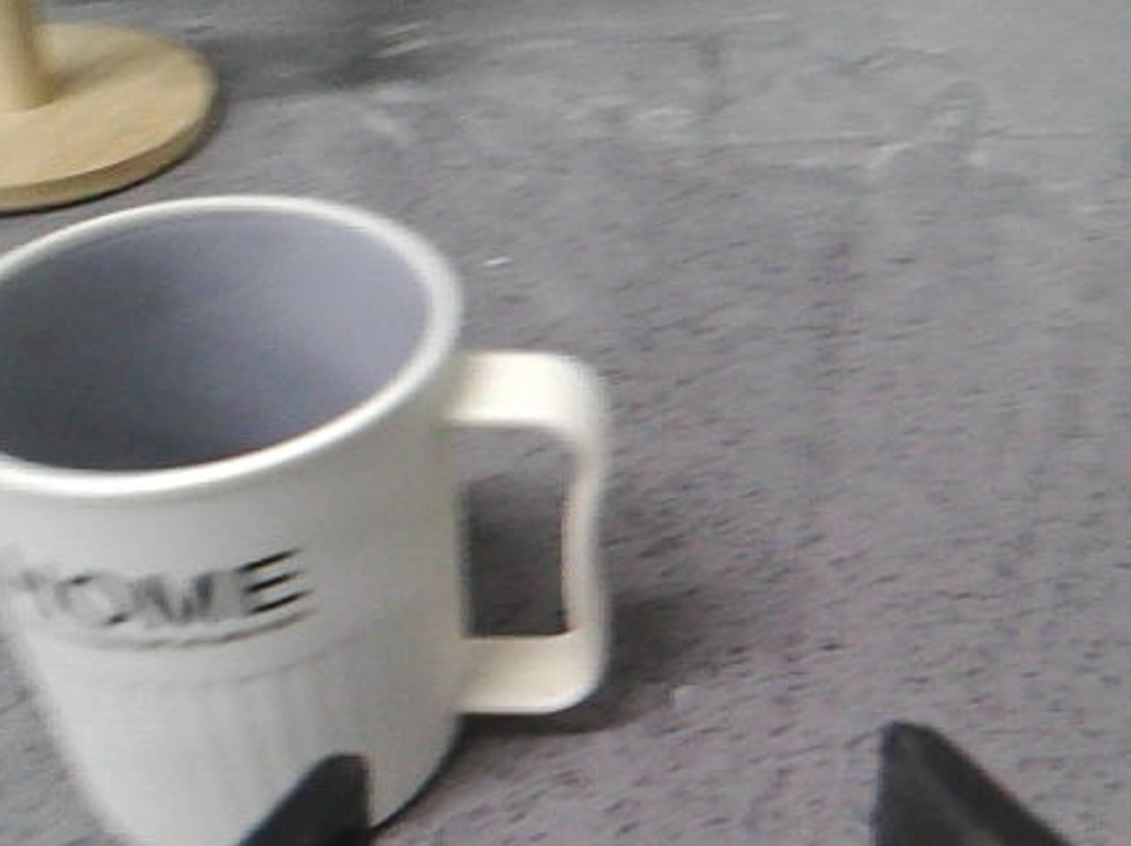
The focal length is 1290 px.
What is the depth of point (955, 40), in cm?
50.9
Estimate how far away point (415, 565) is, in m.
0.198
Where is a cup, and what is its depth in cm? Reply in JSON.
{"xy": [212, 520], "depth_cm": 16.5}
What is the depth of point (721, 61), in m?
0.497
